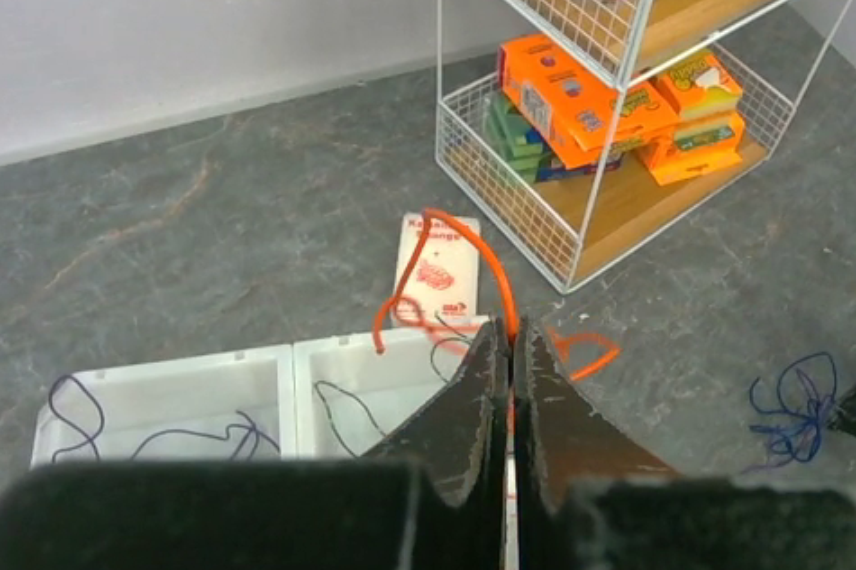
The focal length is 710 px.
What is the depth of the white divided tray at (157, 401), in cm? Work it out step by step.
Actual span ≈ 17.8 cm
Edge pixels: (42, 409), (294, 401)
Span in pixels = √((294 - 42)² + (409 - 401)²) = 252 px
Distance = focal length × actual span / span in pixels = 710 × 17.8 / 252 = 50.2 cm
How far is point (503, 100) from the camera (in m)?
0.666
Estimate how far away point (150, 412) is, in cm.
50.7
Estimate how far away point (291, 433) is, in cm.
45.5
